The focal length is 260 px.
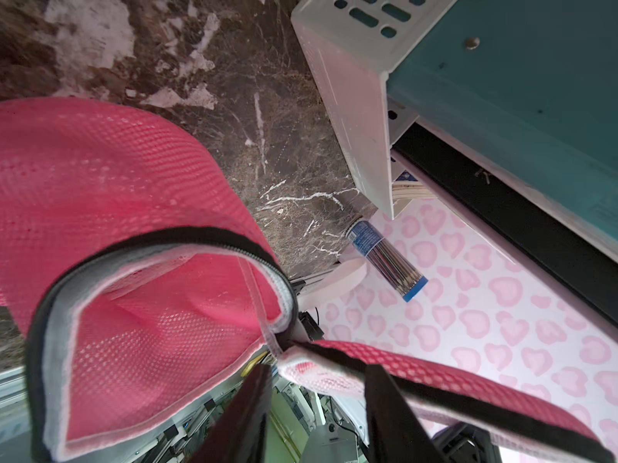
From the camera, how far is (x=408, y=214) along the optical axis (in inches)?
29.63

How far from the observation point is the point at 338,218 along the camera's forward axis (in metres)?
0.53

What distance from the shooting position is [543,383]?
598mm

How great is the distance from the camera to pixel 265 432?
8.9 centimetres

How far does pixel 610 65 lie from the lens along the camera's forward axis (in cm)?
11.4

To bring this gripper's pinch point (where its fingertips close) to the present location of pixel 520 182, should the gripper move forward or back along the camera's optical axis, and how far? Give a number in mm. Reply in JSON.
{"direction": "forward", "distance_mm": 38}

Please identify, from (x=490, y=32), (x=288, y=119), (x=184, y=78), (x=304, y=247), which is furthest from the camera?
(x=304, y=247)

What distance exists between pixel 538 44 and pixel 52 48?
23.6 cm

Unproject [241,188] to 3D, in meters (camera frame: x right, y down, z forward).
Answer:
(-0.070, -0.042, 0.272)

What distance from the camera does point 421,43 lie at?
153 mm

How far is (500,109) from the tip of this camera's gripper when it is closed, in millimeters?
148

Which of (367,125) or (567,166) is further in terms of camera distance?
(367,125)

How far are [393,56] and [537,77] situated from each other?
7.4 centimetres

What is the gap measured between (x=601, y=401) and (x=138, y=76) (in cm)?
95.0

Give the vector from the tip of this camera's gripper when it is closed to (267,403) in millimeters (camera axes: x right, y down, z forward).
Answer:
(-17, 3, -8)

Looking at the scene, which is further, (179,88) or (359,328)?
(359,328)

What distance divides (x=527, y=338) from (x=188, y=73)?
0.83 meters

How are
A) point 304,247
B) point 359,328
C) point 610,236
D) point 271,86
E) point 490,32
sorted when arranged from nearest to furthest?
point 610,236
point 490,32
point 271,86
point 304,247
point 359,328

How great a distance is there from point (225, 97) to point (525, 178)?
19.6 centimetres

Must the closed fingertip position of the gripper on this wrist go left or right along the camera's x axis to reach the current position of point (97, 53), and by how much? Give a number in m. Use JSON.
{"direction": "left", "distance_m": 0.110}

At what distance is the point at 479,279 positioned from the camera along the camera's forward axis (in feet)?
2.18

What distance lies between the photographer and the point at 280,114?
0.24 metres

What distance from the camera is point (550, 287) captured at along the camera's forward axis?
183 millimetres

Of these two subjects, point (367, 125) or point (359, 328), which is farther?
point (359, 328)

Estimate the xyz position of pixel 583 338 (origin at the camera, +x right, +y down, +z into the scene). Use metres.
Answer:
(0.622, 0.226, 0.563)

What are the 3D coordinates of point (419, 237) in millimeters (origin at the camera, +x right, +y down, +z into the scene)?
(320, 16, 738)

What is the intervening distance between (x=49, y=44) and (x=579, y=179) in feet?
0.81
